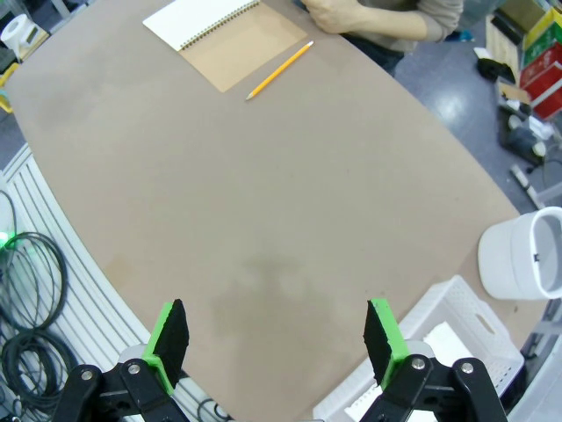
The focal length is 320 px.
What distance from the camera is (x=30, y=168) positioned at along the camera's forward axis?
0.614m

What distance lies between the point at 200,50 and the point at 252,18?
127 millimetres

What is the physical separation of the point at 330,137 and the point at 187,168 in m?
0.232

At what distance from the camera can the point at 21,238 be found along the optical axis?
562 mm

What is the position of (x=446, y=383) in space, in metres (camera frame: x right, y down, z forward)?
(0.053, 0.052, 0.084)

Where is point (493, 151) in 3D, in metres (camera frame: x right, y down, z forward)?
(1.193, -0.385, 1.494)

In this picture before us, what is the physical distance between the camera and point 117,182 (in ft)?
1.545

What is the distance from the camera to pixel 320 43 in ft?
1.762

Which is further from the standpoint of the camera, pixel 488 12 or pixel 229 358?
pixel 488 12

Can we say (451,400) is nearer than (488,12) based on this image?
Yes

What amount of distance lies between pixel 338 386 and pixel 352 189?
299 millimetres

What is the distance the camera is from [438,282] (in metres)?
0.459

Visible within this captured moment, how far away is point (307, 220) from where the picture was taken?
471mm

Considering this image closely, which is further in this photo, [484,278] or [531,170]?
[531,170]

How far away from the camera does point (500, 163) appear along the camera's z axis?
1.481 meters

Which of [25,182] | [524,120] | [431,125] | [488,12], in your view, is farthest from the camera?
[524,120]

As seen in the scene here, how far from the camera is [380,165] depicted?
0.493 metres

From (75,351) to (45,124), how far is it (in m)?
0.472

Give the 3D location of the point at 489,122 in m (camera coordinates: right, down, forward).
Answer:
(1.212, -0.569, 1.529)

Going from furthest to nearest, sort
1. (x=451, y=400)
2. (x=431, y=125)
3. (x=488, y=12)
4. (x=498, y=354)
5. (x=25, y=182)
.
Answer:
(x=488, y=12), (x=25, y=182), (x=431, y=125), (x=498, y=354), (x=451, y=400)

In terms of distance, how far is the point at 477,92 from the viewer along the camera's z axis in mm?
1567

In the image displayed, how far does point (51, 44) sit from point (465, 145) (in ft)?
5.943

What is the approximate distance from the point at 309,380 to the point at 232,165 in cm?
34.2
